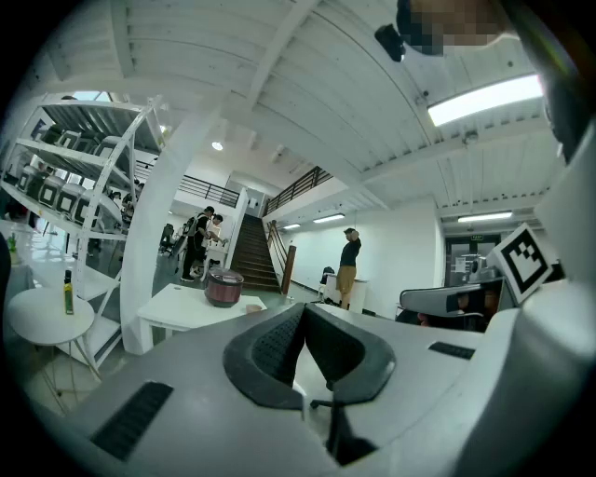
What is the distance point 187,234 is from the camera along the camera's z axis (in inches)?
90.23

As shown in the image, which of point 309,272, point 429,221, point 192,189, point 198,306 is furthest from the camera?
point 192,189

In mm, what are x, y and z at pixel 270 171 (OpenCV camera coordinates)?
(-1826, -3774, 7696)

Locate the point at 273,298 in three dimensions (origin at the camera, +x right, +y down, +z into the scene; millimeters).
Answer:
(-609, 1343, 2836)

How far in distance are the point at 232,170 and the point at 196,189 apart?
2120mm

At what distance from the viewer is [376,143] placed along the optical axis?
1575 millimetres

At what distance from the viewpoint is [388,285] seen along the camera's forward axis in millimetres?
2537

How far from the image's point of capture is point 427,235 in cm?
212.2

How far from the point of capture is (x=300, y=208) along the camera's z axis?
157.59 inches

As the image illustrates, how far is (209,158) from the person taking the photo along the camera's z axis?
19.857 ft

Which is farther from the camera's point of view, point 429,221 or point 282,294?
point 282,294

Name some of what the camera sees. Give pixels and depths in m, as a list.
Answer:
- rice cooker [223, 288]: 0.771 m

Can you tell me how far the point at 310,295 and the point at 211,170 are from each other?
7520mm

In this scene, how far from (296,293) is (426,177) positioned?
3879 mm

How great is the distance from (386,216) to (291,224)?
395.3 centimetres

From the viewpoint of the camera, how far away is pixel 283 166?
7.786m

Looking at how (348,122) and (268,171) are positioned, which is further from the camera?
(268,171)

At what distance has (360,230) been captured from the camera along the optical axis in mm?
3497
